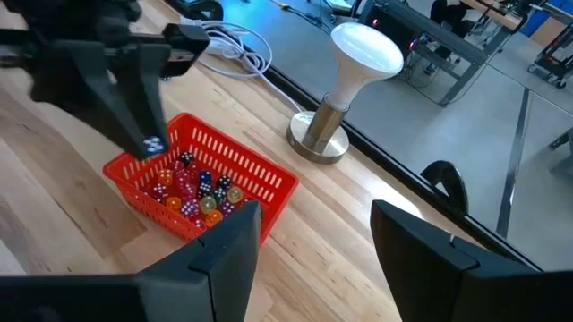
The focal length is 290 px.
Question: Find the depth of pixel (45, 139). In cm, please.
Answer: It's about 30.8 centimetres away.

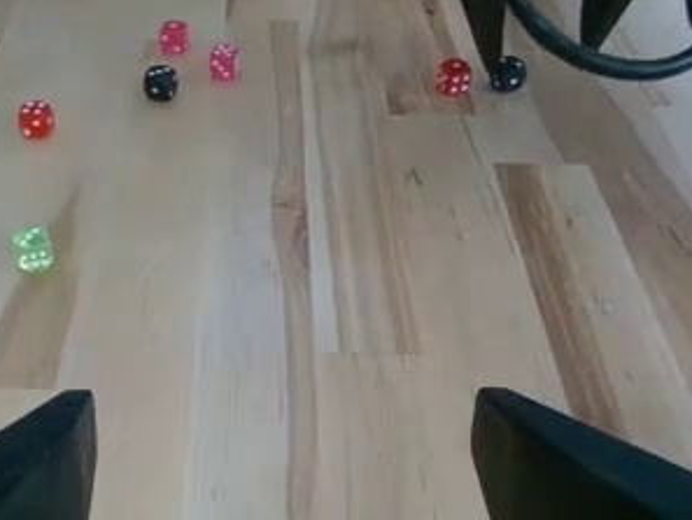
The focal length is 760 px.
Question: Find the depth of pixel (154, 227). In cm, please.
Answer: It's about 31.9 centimetres away.

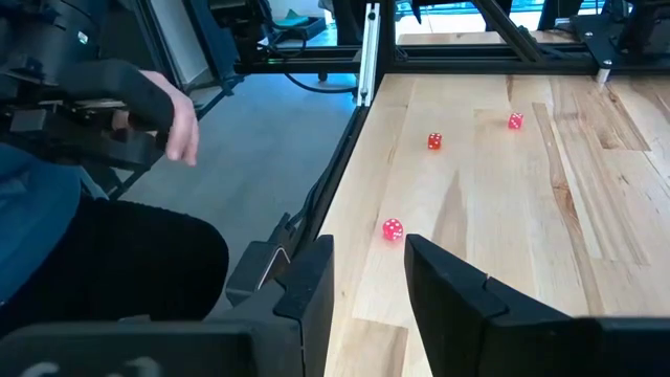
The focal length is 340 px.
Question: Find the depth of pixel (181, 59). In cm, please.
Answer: It's about 249.0 centimetres away.

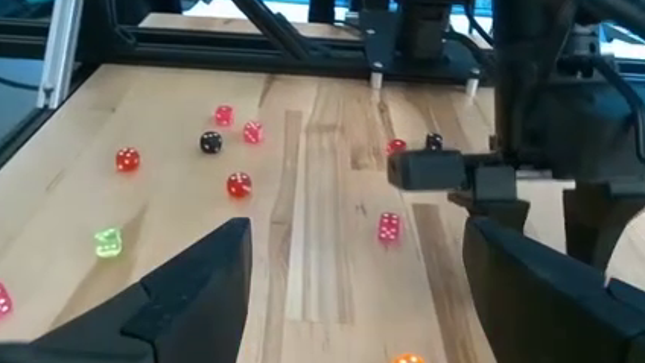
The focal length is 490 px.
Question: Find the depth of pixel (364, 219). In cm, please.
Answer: It's about 35.6 centimetres away.

